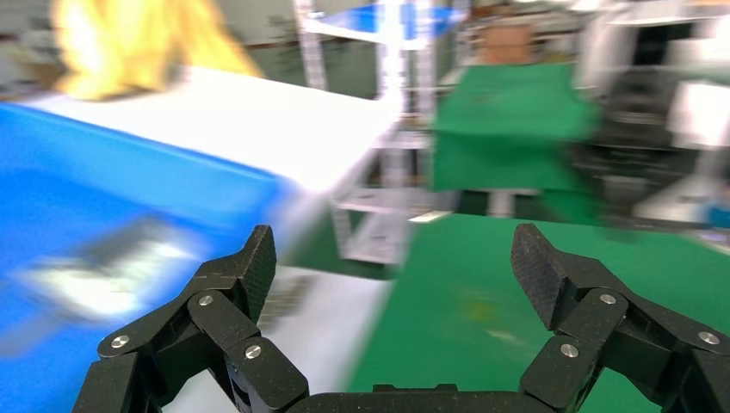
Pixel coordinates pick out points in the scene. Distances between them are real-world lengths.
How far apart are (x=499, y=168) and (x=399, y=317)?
2.489 feet

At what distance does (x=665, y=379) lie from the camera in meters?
0.097

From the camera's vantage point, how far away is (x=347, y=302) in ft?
2.495

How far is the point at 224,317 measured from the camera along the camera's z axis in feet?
0.328

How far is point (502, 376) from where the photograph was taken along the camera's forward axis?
487 millimetres

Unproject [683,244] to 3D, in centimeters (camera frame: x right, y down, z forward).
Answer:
(56.1, 5.9, 65.7)

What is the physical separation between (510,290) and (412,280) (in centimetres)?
16.1

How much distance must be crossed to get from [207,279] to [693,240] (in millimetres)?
836

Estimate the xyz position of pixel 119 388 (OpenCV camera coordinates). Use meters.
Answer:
(-0.053, 0.038, 0.079)

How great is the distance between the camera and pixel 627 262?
0.636 metres

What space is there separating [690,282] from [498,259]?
0.955 ft

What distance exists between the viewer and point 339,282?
81.0 cm

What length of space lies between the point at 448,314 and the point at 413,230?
0.740ft

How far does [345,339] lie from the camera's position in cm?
68.3

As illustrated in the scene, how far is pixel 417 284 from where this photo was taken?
64.1cm

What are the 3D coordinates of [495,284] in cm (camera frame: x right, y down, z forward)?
(21.7, 12.3, 62.7)

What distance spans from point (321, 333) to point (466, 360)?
28.9cm

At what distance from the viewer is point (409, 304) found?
0.605 meters
